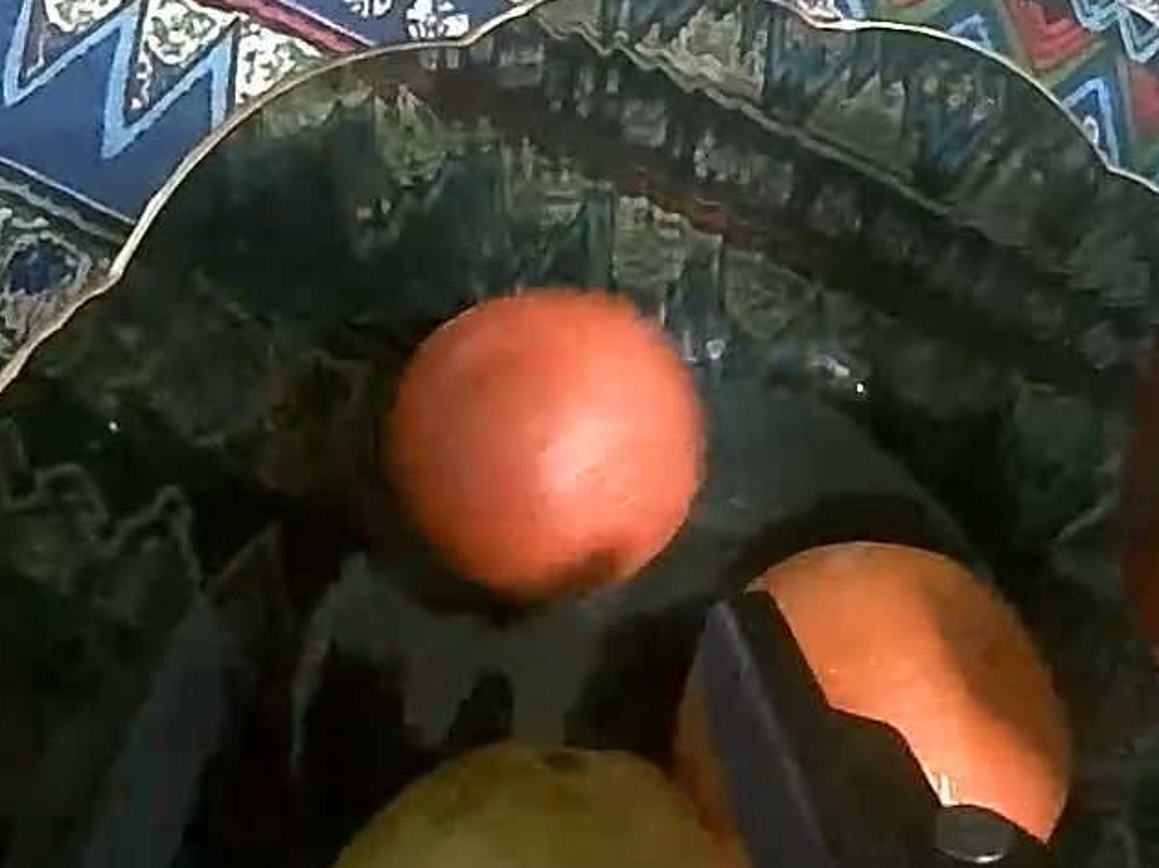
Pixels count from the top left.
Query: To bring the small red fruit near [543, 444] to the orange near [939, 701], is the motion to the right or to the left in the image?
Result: Right.
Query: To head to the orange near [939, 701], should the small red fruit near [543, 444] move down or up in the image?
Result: Down.
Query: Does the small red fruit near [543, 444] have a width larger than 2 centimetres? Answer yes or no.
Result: Yes.
